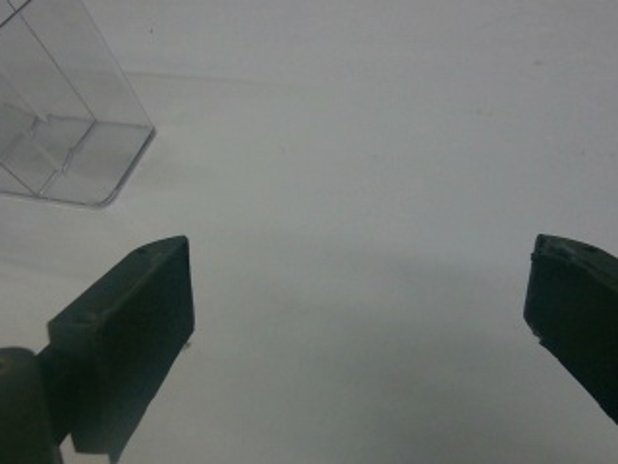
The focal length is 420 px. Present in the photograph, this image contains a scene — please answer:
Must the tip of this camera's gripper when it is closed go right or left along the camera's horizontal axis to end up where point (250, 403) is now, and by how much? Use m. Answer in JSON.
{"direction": "left", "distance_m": 0.033}

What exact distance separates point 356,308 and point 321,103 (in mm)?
126

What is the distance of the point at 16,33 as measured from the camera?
164 mm

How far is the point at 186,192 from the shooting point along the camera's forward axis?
0.213 metres

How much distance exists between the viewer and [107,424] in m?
0.066

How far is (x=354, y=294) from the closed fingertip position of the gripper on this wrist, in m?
0.061

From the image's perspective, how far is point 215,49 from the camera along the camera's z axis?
28.3cm

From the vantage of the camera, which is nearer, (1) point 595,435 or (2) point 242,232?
(1) point 595,435

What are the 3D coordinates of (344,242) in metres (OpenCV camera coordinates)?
(0.016, 0.005, 0.184)

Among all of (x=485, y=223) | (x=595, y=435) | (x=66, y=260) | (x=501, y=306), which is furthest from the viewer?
(x=66, y=260)

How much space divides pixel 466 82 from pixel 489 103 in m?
0.021

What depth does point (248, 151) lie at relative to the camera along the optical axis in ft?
0.734

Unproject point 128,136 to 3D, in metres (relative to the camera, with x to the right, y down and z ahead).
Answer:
(-0.103, -0.055, 0.242)

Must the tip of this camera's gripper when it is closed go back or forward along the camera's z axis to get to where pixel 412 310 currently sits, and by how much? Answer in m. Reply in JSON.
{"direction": "forward", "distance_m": 0.050}

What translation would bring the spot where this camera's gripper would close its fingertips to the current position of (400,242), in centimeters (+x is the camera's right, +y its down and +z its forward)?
(2.8, -0.2, 6.8)

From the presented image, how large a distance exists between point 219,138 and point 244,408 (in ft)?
0.471

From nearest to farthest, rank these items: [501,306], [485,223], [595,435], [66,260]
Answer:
1. [595,435]
2. [501,306]
3. [485,223]
4. [66,260]

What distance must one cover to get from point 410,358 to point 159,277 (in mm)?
104

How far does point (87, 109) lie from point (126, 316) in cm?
17.4

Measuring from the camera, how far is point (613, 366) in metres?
0.071

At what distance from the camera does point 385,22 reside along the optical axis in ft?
0.897

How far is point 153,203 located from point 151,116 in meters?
0.069

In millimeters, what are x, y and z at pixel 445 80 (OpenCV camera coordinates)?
(77, -86, 234)

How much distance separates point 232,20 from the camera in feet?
0.990

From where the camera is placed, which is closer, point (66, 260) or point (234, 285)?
point (234, 285)

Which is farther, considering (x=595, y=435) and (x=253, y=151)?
(x=253, y=151)

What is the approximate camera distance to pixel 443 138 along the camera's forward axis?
210 mm
